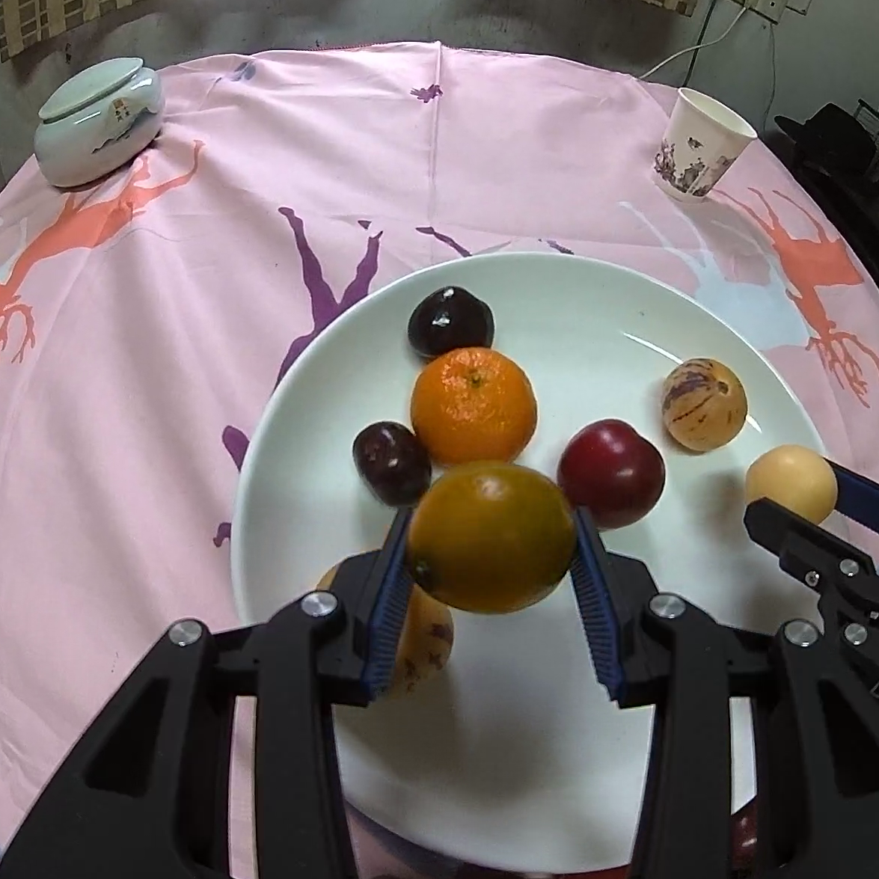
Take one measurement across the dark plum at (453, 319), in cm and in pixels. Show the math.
Physical size ≈ 3.4 cm
Edge pixels: (408, 329), (490, 312)
Size in pixels = √((490 − 408)² + (329 − 312)²) = 84 px
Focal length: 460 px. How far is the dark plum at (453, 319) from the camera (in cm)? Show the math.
Distance = focal length × physical size ÷ size in pixels = 460 × 3.4 ÷ 84 = 18.6 cm
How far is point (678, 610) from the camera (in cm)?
7.4
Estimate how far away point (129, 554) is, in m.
0.135
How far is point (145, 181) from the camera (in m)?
0.246
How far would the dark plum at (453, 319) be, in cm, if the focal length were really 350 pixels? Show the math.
Distance = focal length × physical size ÷ size in pixels = 350 × 3.4 ÷ 84 = 14.2 cm
